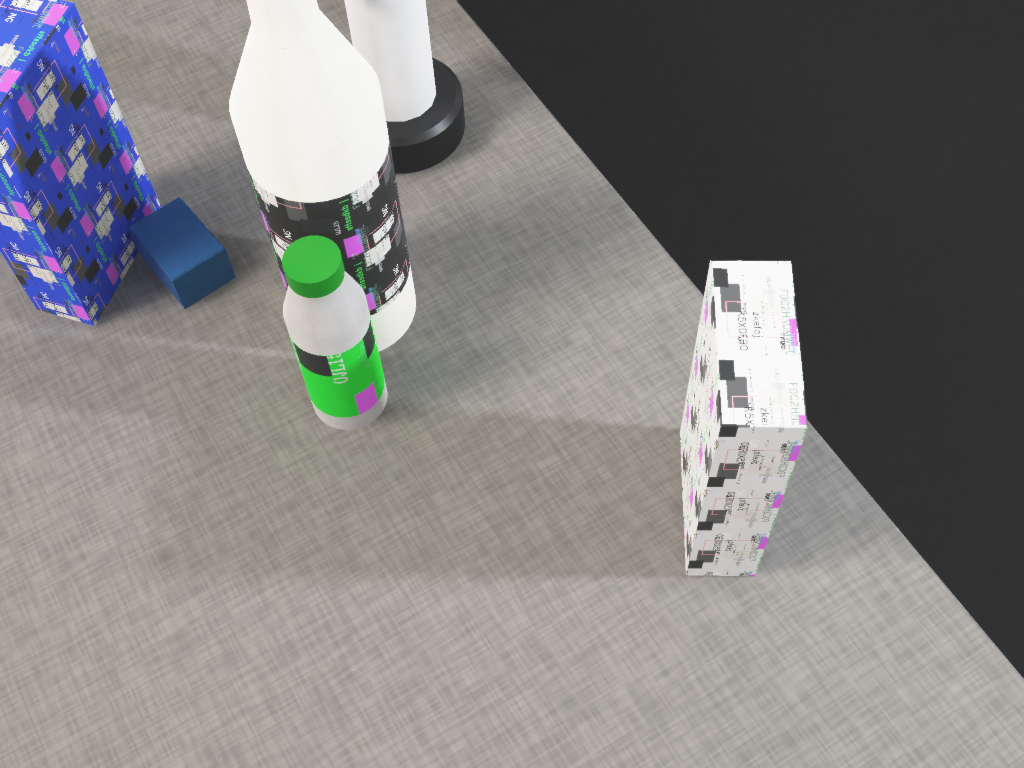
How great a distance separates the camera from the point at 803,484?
2.368 ft

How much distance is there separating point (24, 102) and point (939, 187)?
1423 mm

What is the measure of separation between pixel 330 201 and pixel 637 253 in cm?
23.7

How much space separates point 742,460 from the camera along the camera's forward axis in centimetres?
57.6

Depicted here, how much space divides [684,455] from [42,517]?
1.207ft

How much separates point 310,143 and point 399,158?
0.222 meters

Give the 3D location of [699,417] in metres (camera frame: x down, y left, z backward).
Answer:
(0.017, -0.094, -0.634)

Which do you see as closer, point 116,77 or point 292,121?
point 292,121

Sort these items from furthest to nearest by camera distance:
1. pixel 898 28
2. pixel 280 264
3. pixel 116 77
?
pixel 898 28
pixel 116 77
pixel 280 264

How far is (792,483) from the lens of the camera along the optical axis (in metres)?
0.722

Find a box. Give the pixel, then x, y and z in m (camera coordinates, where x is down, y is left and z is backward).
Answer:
[740, 416], at (0.014, -0.099, -0.550)

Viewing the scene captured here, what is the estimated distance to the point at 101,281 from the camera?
0.785 m

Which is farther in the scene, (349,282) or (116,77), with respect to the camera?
(116,77)

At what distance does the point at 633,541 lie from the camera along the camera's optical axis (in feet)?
2.320

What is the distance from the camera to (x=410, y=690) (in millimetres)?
668

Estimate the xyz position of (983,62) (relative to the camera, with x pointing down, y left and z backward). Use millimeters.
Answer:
(-485, -711, -1909)

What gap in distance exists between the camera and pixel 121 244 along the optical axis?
79.6 centimetres

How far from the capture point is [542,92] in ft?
6.249
